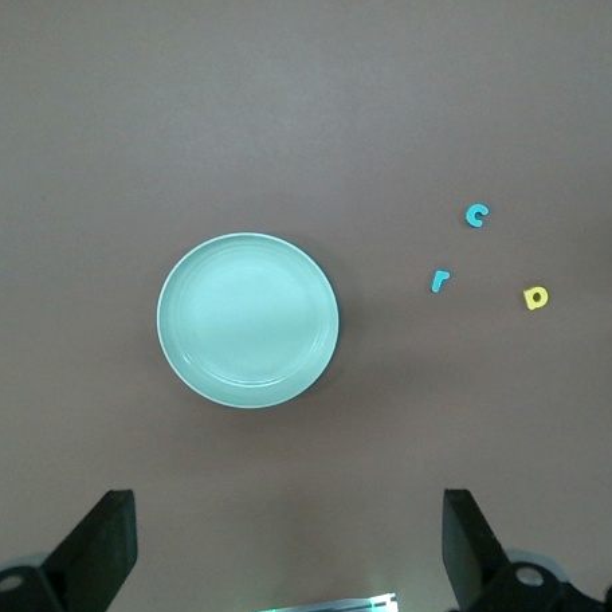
Range to the green plate seen at (246,320)? Give it in cm. No need to be exact. Write numbers in words.
fifty-nine centimetres
How big is the sideways gap from the hand to the green plate seen at (246,320), and which way? Give it in cm. No need to be exact. Write numbers in words.
eight centimetres to the left
